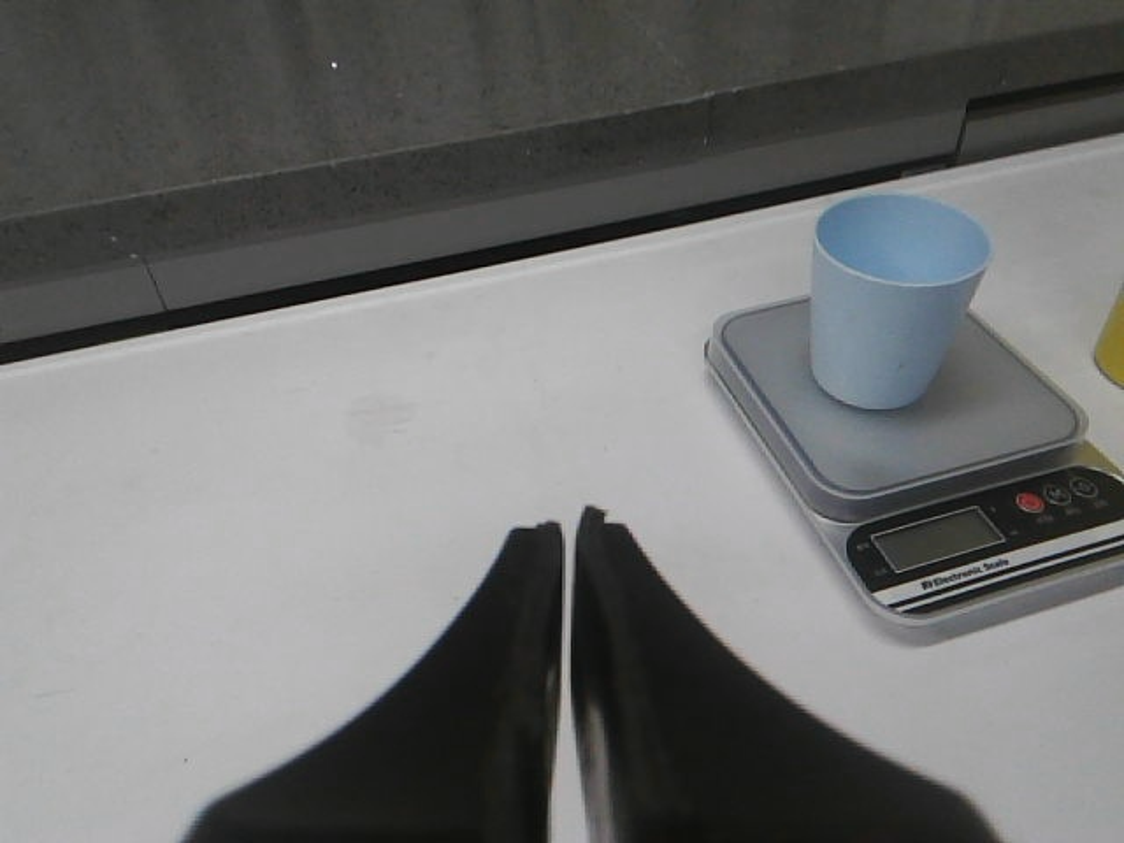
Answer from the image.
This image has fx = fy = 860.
**Guess the length of the cup @ (900, 259). Reply in plain English.**
Measured along its longest side, the cup @ (900, 259) is about 0.102 metres.

**Would you say the cup @ (900, 259) is wider than 0.14 metres?**
no

**depth of the scale @ (970, 499)
Reply in plain English.**
From where the picture was taken, the scale @ (970, 499) is about 0.398 metres away.

